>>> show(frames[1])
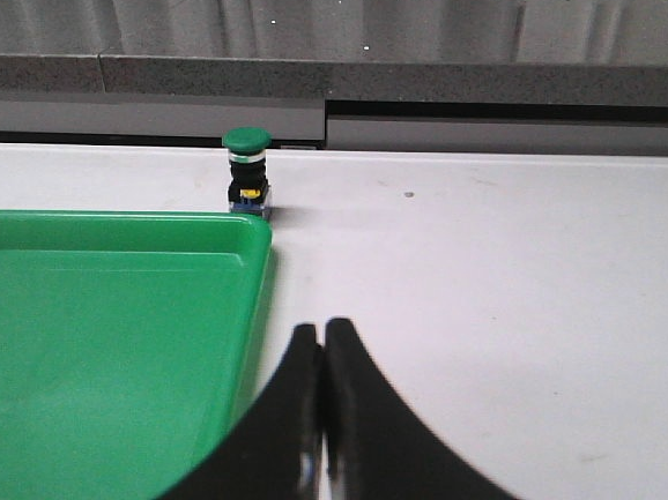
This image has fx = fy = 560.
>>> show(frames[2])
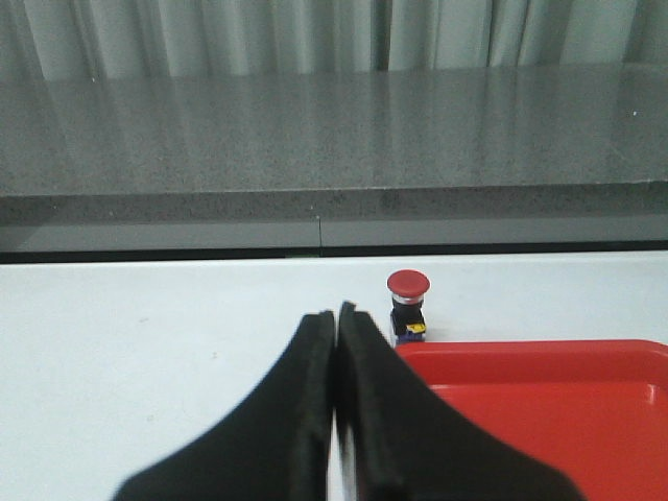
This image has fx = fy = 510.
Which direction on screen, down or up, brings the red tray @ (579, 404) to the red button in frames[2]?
Up.
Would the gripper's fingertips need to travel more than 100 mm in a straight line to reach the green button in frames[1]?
Yes.
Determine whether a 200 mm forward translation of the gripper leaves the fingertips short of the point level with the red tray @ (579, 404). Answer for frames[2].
Yes.
